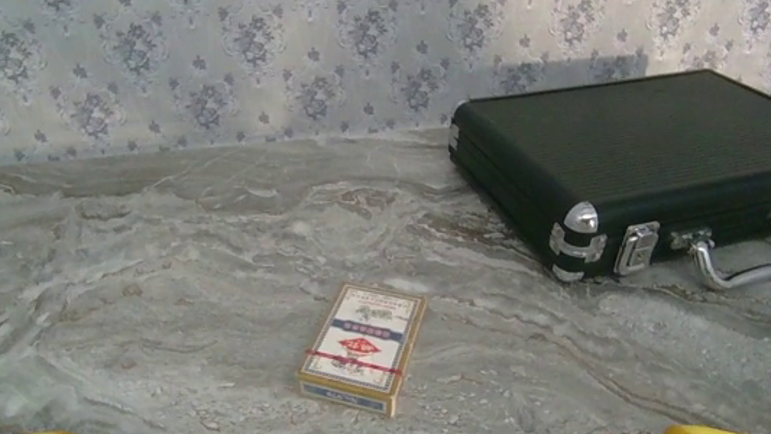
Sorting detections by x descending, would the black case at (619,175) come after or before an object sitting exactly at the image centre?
Before
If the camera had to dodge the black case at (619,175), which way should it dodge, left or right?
Left
